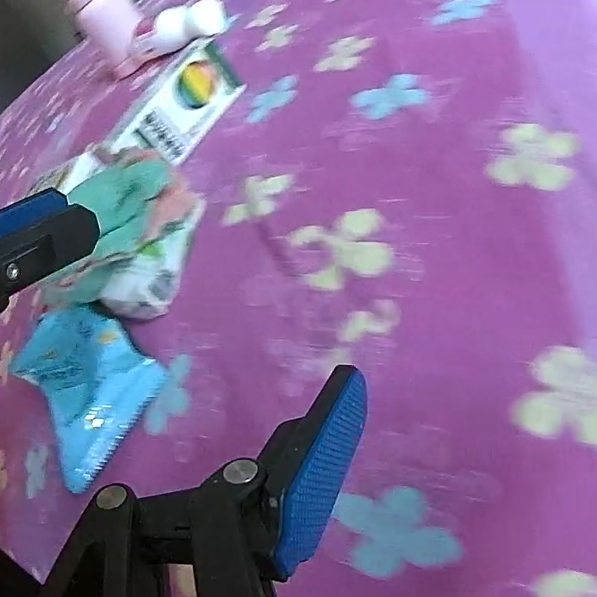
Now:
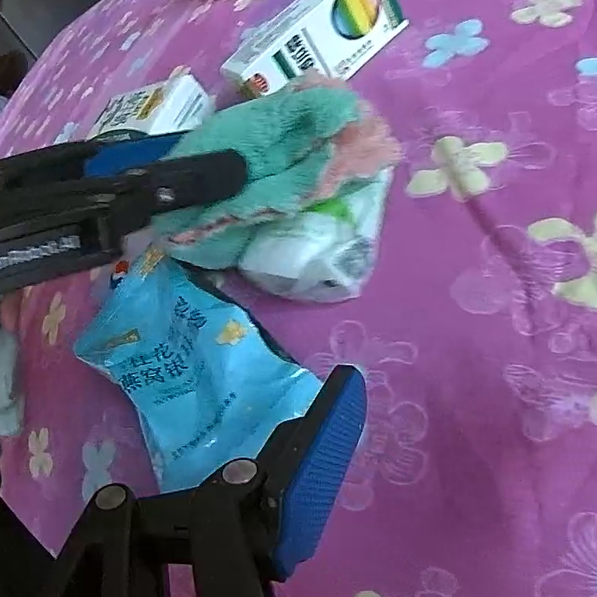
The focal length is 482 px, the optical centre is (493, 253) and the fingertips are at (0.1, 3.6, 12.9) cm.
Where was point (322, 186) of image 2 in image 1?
[149, 232]
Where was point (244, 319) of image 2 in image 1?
[117, 327]
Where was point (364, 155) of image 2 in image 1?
[174, 206]
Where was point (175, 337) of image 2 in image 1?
[77, 349]
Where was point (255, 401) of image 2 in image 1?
[117, 385]
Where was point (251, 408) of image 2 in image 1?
[117, 389]
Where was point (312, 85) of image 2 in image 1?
[137, 160]
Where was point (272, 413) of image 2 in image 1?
[130, 393]
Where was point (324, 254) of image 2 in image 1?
[140, 285]
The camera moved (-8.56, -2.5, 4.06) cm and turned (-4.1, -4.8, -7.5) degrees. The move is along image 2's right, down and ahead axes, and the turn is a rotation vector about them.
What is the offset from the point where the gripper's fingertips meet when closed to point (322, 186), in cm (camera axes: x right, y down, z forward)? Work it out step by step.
In image 1: (149, 232)
Lens distortion: too large to triangulate
Depth by eye ≈ 17.2 cm
Right of the camera ≈ -6.4 cm
Down from the camera ≈ -2.5 cm
From the fingertips = (right, down, depth) − fingertips = (-6.4, -2.5, 17.2) − (0.1, 3.6, 12.9) = (-6.5, -6.1, 4.3) cm
Would the fingertips close on that exact spot? no
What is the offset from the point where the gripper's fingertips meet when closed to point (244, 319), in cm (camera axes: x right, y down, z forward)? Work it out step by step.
In image 1: (117, 327)
Lens distortion: noticeable, but triangulation still works here
Without the rotation = (117, 327) rotated by (4.1, 4.8, 7.5) degrees = (176, 245)
Shift in y = 245 − 319 = -74 px
Pixels from centre = 245 − 253 = -8 px
Depth = (focal length × move down − pixels from centre × move ahead) / shift = (482 × (-2.5) − (-8) × 4.06) / (-74) = (-1205 − (-32.48)) / (-74) = -1172.52 / (-74) = 15.8 cm
Right of the camera ≈ -9.1 cm
Down from the camera ≈ 2.4 cm
From the fingertips = (right, down, depth) − fingertips = (-9.1, 2.4, 15.8) − (0.1, 3.6, 12.9) = (-9.2, -1.2, 2.9) cm
Would the fingertips close on that exact spot? no
